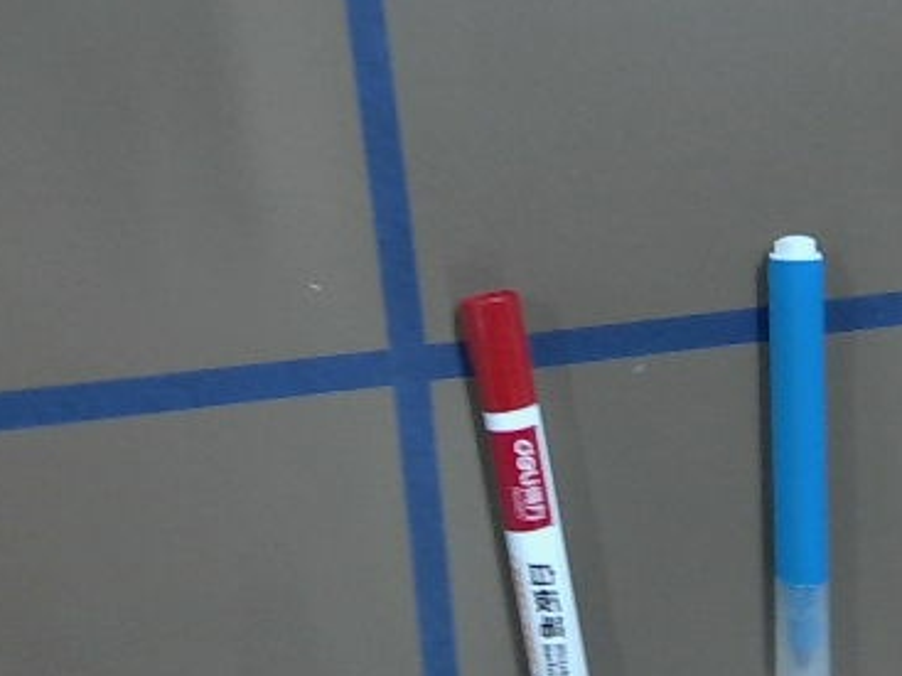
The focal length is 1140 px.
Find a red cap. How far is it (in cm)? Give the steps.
Position in the image: (492, 315)
Edge pixels: (485, 292), (511, 410)
Size in pixels = √((511 − 485)² + (410 − 292)²) = 121 px
Actual size ≈ 3.2 cm
Depth = focal length × actual size ÷ size in pixels = 1140 × 3.2 ÷ 121 = 30.1 cm
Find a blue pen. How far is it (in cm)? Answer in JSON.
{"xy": [800, 436], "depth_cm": 32.3}
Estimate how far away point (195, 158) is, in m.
0.300
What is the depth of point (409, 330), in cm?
31.2
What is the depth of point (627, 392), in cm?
32.5
